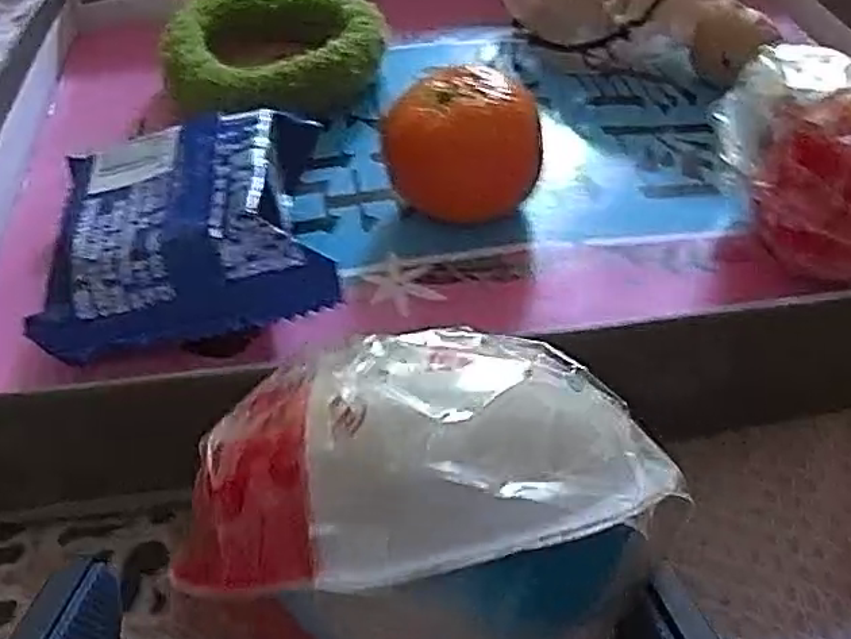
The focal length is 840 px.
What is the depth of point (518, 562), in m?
0.093
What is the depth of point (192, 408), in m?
0.139
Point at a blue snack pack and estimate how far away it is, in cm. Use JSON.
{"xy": [172, 249], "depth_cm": 16.5}
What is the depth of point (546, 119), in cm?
23.9
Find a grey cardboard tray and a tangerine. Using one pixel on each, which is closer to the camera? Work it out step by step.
Grey cardboard tray: at (119, 438), depth ~ 14.2 cm
Tangerine: at (465, 127), depth ~ 18.5 cm
Depths: 14.2 < 18.5
Answer: grey cardboard tray
